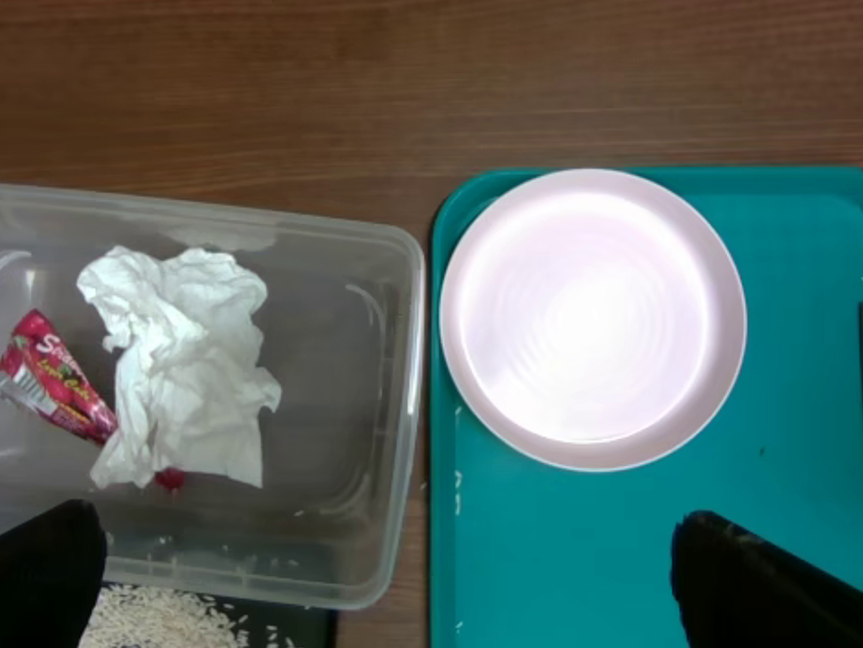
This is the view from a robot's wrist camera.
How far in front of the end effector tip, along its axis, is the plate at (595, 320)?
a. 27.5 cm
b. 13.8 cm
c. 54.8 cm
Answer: a
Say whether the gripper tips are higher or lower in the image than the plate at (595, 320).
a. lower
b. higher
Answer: a
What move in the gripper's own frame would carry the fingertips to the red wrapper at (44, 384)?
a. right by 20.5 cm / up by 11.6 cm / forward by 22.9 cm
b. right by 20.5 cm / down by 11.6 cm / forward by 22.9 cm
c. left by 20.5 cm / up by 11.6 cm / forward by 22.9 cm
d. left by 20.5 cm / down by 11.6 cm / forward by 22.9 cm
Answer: d
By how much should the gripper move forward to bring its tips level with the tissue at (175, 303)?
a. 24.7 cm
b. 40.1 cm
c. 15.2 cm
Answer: a
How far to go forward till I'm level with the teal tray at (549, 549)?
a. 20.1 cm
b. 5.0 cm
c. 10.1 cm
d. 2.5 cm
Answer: a
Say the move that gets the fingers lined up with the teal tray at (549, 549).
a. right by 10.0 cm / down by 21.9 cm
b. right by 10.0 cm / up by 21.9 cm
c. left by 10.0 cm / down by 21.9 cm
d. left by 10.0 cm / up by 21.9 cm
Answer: a
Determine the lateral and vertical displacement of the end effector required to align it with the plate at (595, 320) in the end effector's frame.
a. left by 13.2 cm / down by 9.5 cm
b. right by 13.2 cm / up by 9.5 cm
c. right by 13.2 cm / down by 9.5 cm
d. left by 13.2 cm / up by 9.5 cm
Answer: c
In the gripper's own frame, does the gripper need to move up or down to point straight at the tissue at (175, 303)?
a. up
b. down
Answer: b
